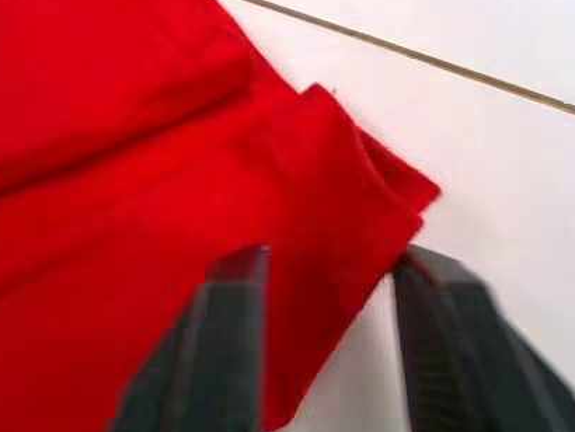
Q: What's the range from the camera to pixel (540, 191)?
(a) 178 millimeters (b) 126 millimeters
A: (b)
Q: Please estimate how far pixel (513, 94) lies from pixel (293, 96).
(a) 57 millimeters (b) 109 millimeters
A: (a)
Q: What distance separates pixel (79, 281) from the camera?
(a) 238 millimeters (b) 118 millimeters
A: (b)
